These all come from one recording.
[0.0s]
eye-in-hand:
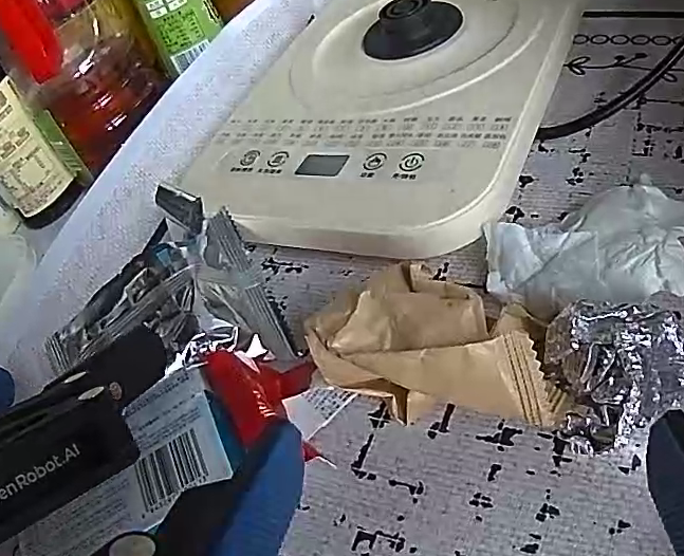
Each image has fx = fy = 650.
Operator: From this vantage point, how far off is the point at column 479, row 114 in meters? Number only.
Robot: 0.268
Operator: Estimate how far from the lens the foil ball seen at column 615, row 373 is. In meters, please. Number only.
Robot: 0.162
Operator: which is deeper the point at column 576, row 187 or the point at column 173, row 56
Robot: point at column 173, row 56
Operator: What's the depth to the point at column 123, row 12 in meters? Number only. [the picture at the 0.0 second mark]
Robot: 0.387
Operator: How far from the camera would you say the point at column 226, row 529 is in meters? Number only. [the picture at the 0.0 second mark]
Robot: 0.084
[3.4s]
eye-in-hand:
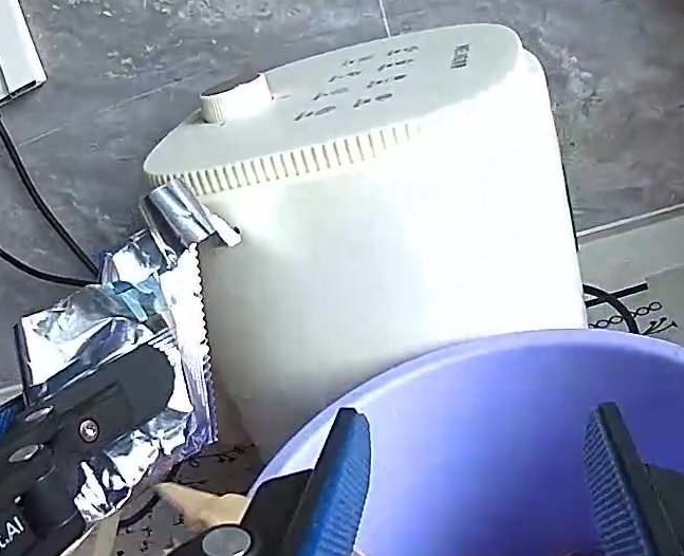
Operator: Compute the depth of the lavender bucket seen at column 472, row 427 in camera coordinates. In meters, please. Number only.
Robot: 0.263
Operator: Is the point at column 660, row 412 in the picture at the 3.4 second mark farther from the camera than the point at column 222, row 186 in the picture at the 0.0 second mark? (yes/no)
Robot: no
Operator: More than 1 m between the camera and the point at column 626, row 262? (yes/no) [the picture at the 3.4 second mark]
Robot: no
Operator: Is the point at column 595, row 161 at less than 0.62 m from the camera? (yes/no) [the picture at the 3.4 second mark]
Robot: yes
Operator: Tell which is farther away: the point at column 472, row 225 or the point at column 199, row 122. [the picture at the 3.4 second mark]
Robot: point at column 199, row 122
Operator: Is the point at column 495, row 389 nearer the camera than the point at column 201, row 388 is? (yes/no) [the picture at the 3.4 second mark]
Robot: no
